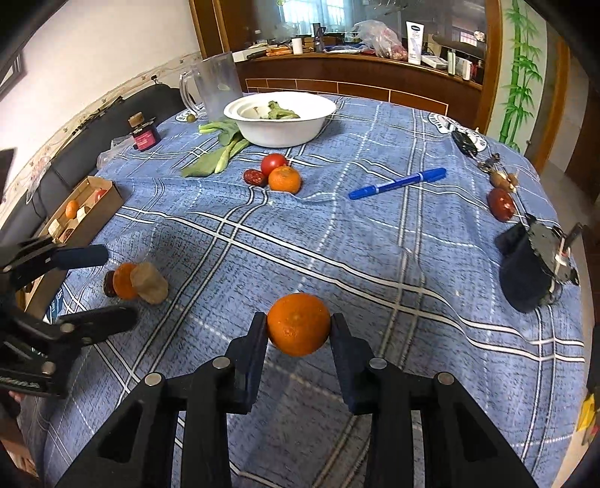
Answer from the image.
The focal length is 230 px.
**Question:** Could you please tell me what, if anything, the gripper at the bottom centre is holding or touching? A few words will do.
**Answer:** a round orange fruit

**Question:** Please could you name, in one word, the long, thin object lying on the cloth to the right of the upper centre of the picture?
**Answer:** pen

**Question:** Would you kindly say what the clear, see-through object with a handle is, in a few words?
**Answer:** a clear pitcher or jug

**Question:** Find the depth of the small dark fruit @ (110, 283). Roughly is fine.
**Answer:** 17 centimetres.

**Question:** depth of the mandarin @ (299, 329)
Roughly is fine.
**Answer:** 10 centimetres or so.

